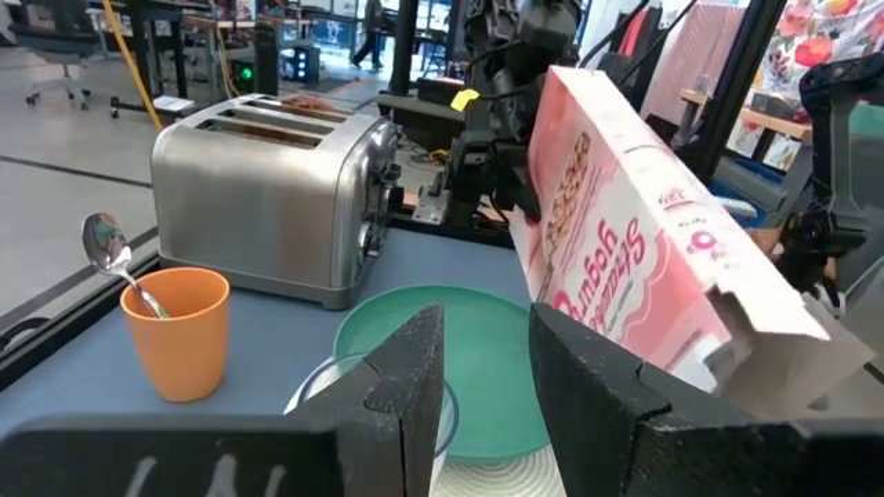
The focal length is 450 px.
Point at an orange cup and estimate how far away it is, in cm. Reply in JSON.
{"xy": [183, 340], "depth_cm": 36.2}
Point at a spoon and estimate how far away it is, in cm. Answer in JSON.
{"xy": [105, 246], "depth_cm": 35.0}
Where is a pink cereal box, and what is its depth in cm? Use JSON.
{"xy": [642, 261], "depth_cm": 25.0}
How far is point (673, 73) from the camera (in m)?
3.850
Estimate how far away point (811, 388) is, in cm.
20.5
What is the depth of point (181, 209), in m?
0.505
